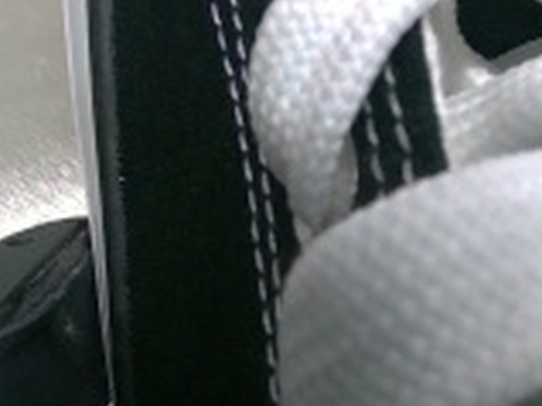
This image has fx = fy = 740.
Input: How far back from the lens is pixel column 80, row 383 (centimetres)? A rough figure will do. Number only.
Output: 9
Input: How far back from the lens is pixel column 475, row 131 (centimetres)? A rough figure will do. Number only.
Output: 6
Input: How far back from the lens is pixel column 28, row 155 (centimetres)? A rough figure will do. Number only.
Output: 35
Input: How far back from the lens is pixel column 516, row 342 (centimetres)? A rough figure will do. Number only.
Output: 5
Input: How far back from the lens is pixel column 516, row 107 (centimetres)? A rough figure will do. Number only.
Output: 6
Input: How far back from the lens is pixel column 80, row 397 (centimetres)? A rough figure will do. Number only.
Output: 9
